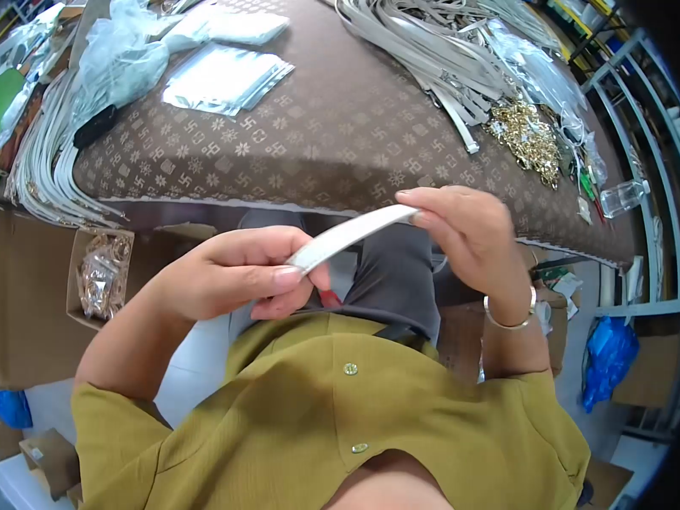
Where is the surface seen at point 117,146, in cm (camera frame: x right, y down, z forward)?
(-36.8, -19.0, 29.2)

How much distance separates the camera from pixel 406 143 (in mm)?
348

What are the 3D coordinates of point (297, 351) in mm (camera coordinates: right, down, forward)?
(-43, 99, 253)

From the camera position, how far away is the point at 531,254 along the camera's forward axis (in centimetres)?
82.4

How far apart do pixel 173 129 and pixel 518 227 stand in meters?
0.600

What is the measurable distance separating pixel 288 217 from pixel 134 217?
1652mm

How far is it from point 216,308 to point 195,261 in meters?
0.032

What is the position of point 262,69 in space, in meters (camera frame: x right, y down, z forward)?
(-0.120, -0.309, 0.340)

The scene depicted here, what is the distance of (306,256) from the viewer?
158 mm

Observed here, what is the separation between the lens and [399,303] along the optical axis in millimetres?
444

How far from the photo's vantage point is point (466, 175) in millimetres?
355

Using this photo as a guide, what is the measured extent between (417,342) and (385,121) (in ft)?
1.179

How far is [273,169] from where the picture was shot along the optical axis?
0.327 metres

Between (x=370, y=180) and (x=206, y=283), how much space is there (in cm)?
26.6

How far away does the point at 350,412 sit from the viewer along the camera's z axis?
202 millimetres

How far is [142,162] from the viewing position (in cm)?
29.5

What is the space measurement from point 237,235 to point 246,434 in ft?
0.491

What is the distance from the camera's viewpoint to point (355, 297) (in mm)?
501
